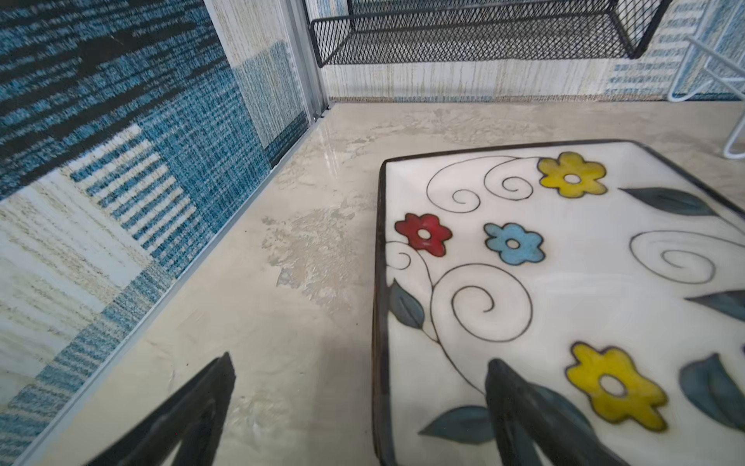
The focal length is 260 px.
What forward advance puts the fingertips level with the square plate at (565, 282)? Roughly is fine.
Roughly 57 mm.
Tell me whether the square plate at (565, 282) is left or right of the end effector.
The answer is right.
